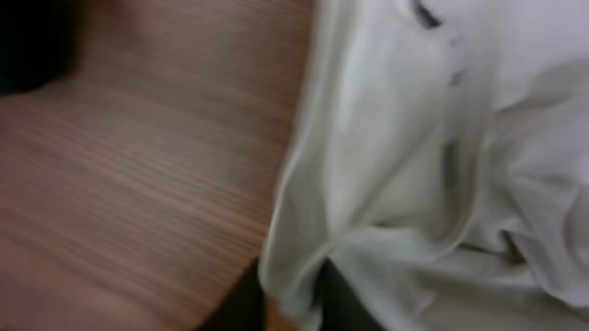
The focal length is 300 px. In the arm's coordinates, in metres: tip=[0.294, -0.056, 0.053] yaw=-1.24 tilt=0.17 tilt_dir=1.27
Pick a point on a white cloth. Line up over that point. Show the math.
White cloth: at (434, 189)
Spot straight below the gripper: (311, 185)
Gap right in the picture ≈ 0.066 m
Gap up in the picture ≈ -0.002 m
Picture right, in the arm's axes = (cos(yaw), sin(yaw)) = (cos(-1.24), sin(-1.24)) = (0.325, -0.946)
Picture up, in the arm's axes = (-sin(yaw), cos(yaw)) = (0.946, 0.325)
Move = gap right × picture right + gap up × picture up = 0.066 × (0.325, -0.946) + (-0.002) × (0.946, 0.325) = (0.020, -0.063) m
Target = tip + move = (0.294, -0.056) + (0.020, -0.063) = (0.314, -0.119) m
Length of the move = √(0.020² + (-0.063)²) = 0.066 m
Already lined up (within 0.02 m)? 0.066 ≥ 0.02, so no
